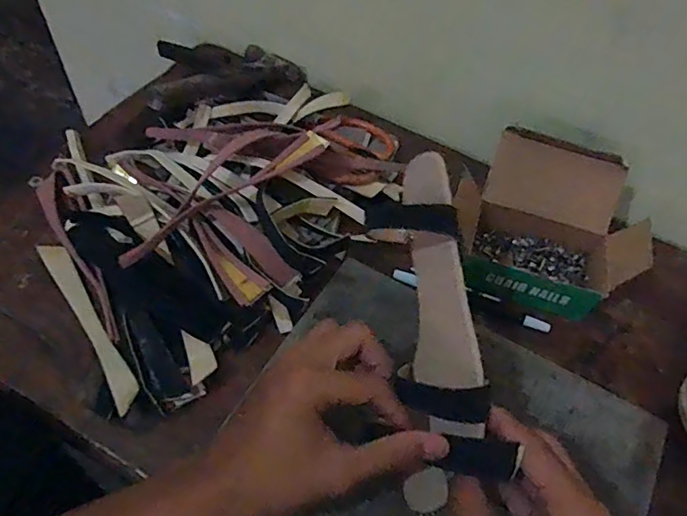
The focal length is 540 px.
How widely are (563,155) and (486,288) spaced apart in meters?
0.14

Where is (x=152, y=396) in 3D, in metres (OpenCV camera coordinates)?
(-0.145, 0.105, 0.411)

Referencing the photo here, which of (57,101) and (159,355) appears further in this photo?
(57,101)

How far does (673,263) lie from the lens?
0.56 meters

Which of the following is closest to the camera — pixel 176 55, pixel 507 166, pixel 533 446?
pixel 533 446

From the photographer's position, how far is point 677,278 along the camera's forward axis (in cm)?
54.2

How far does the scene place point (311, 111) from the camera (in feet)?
1.86

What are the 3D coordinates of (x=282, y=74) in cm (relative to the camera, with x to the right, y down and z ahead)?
(-7.2, -21.8, 64.2)

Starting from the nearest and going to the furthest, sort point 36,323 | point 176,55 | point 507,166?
point 36,323
point 507,166
point 176,55

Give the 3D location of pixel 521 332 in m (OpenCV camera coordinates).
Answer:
(0.162, 0.068, 0.492)

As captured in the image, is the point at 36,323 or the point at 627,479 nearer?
the point at 627,479

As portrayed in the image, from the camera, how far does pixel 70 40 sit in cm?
89.1

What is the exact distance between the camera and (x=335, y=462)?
30.2 centimetres

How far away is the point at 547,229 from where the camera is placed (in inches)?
20.67

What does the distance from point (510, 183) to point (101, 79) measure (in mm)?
728

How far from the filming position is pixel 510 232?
0.53m

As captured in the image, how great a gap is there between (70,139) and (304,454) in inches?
17.09

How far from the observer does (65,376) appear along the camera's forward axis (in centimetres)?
42.7

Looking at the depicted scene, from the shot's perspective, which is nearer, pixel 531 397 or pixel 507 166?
pixel 531 397

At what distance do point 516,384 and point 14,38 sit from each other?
1.37 meters

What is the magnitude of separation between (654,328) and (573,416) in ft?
0.46

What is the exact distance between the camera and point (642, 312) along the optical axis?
0.51 meters

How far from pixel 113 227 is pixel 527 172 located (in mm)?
371
